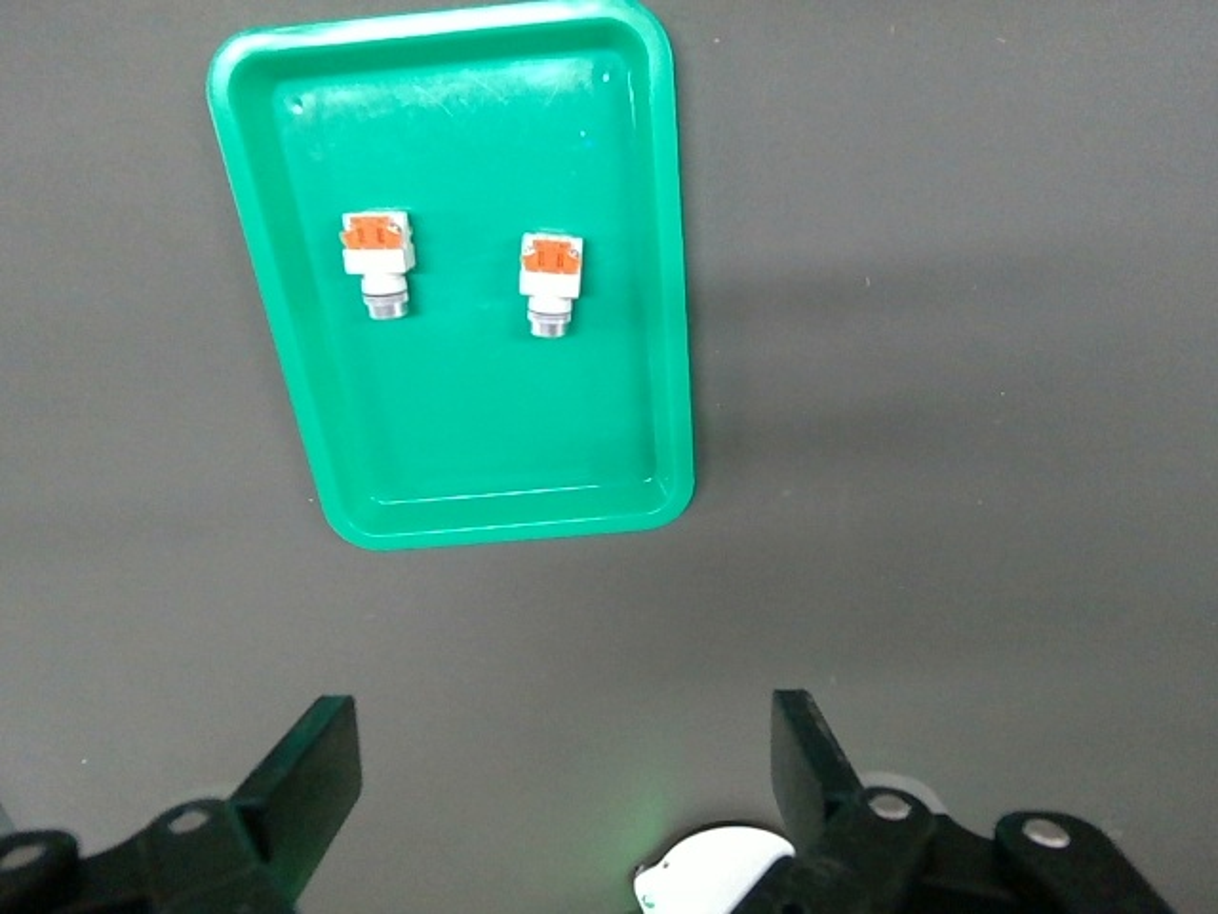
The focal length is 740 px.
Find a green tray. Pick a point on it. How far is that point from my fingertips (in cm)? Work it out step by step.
Where the fingertips would meet: at (568, 744), depth ≈ 16.4 cm
Green tray: at (491, 122), depth ≈ 44.6 cm
Forward = object depth - fingertip depth = 44.6 - 16.4 = 28.2 cm
Right of the fingertips ≈ -6.4 cm
Down from the fingertips ≈ -27.0 cm
Distance = √(forward² + right² + down²) = √(28.2² + (-6.4)² + (-27.0)²) = 39.6 cm
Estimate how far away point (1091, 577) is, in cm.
58.6
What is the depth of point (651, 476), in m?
0.54
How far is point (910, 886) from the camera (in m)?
0.09
